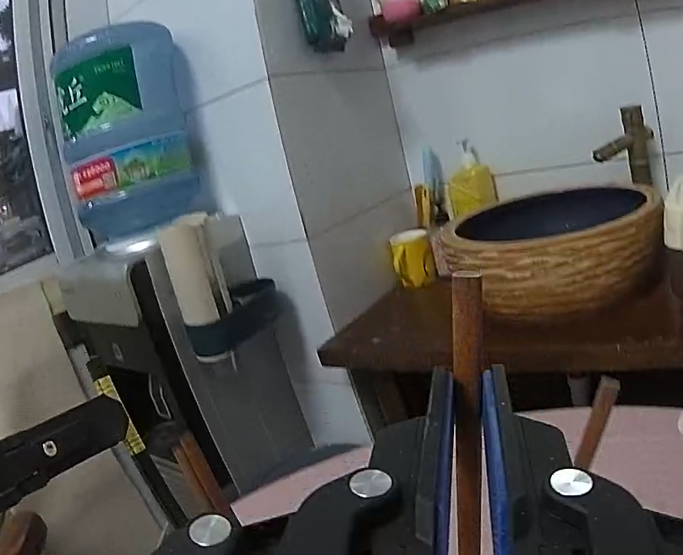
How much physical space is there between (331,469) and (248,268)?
0.56 m

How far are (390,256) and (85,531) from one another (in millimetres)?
954

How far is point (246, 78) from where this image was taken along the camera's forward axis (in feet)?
2.91

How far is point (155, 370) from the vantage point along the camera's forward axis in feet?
2.88

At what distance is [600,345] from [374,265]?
21.50 inches

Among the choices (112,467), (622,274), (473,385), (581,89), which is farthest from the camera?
(112,467)

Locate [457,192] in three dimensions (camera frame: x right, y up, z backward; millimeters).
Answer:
(247, 183, -1084)

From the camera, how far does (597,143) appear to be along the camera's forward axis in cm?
94.2

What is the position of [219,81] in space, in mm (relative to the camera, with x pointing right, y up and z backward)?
(-247, 363, -928)

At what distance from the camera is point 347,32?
920mm

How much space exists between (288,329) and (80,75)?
0.64 meters

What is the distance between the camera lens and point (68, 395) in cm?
100.5

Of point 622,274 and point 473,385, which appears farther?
point 622,274

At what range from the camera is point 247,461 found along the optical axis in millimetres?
993

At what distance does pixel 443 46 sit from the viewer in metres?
1.06

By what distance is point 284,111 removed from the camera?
2.932 ft

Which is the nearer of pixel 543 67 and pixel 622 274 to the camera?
pixel 622 274

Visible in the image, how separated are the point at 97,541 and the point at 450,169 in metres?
1.20

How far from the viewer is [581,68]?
905 mm

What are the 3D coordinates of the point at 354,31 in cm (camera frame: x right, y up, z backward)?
(0.9, 54.0, -106.4)

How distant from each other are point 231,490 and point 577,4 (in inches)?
46.54

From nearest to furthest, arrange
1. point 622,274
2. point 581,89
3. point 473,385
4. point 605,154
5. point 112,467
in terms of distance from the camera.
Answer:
point 473,385 < point 622,274 < point 605,154 < point 581,89 < point 112,467

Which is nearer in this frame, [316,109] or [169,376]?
[169,376]
